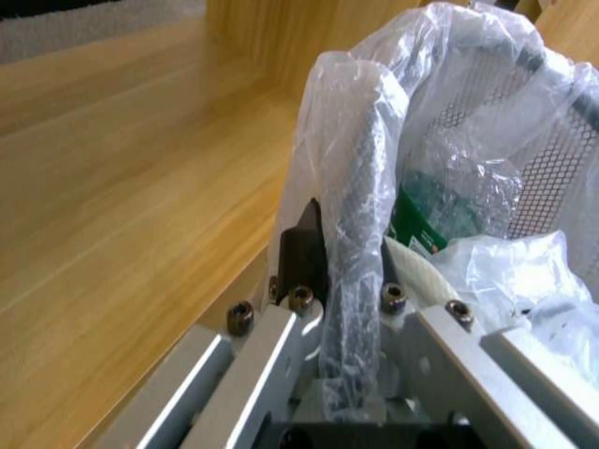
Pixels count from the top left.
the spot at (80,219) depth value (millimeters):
350
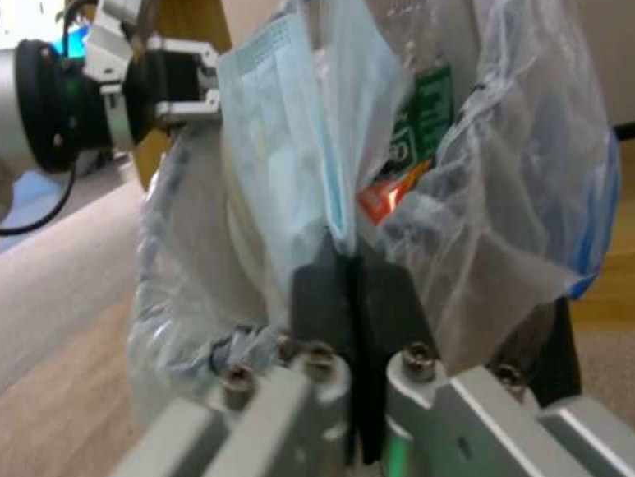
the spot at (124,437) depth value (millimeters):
761
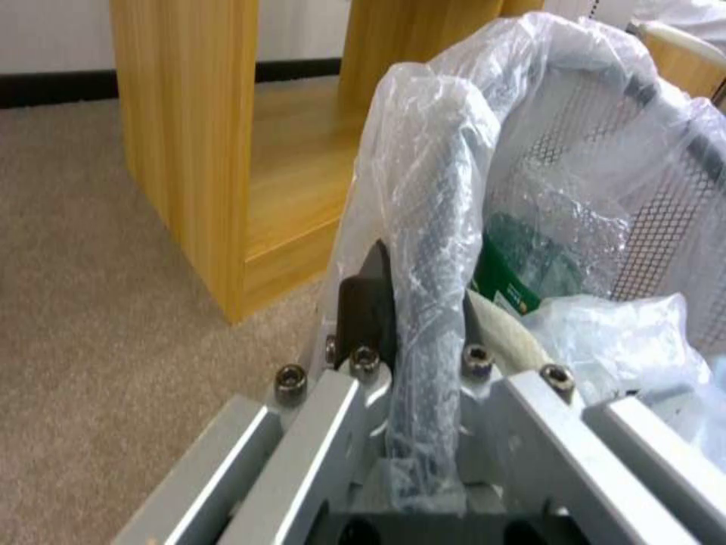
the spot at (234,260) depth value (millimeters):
514
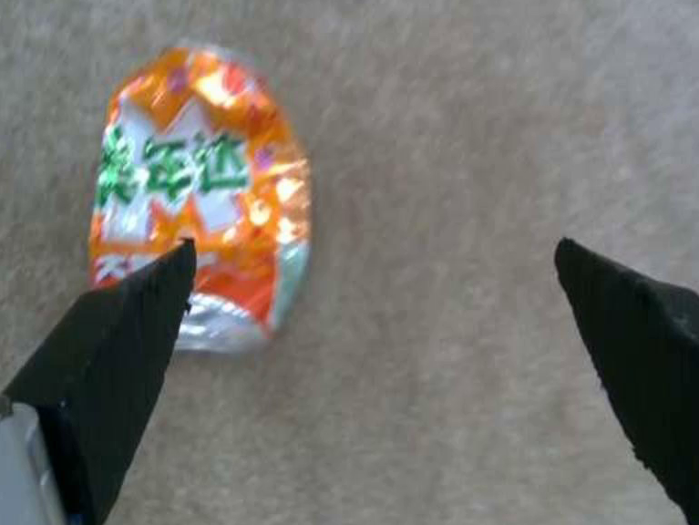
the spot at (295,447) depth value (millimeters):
273
